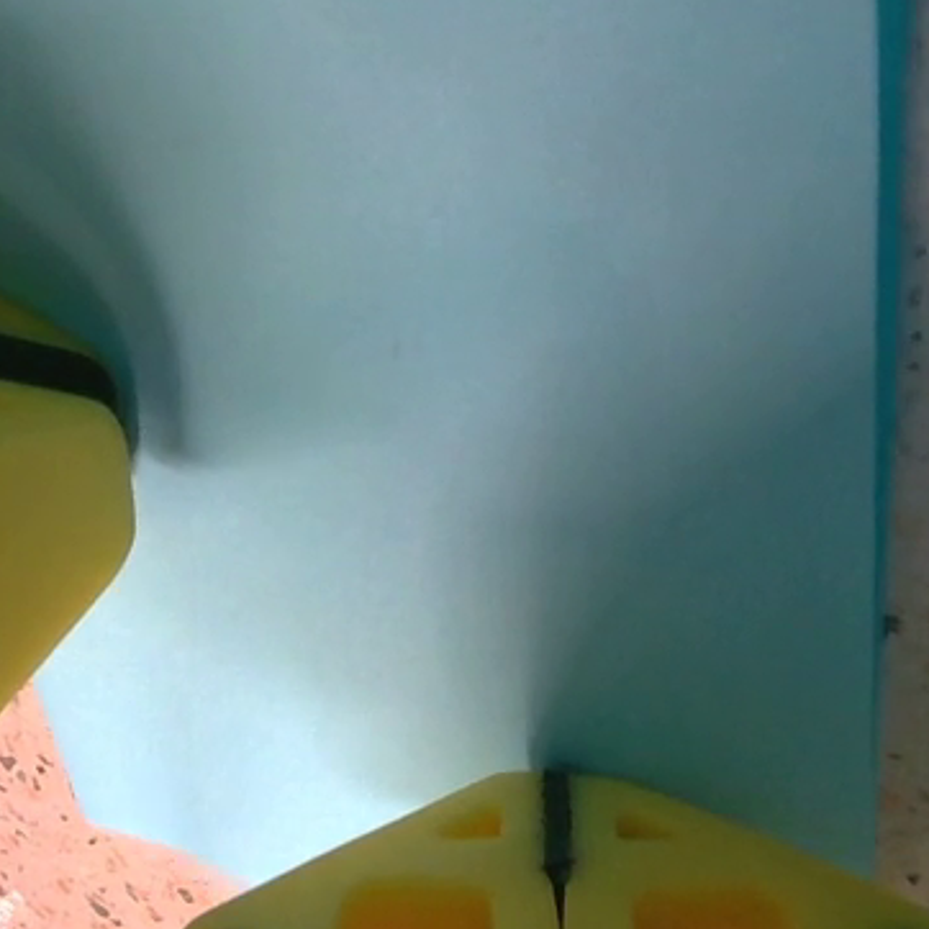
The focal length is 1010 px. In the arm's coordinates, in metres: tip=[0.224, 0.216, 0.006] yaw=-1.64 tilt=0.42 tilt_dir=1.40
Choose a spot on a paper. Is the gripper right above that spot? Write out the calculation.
Paper: at (547, 291)
Where the gripper would land: (567, 823)
Offset right in the picture ≈ -0.001 m
Offset up in the picture ≈ 0.051 m
Picture right, in the arm's axes = (cos(yaw), sin(yaw)) = (cos(-1.64), sin(-1.64)) = (-0.069, -0.998)
Picture up, in the arm's axes = (-sin(yaw), cos(yaw)) = (0.998, -0.069)
Move = offset right × picture right + offset up × picture up = -0.001 × (-0.069, -0.998) + 0.051 × (0.998, -0.069) = (0.051, -0.003) m
Goal = tip + move = (0.224, 0.216) + (0.051, -0.003) = (0.275, 0.213) m
Length of the move = √(0.051² + (-0.003)²) = 0.051 m
Lined up (within 0.02 m)? 0.051 ≥ 0.02, so no
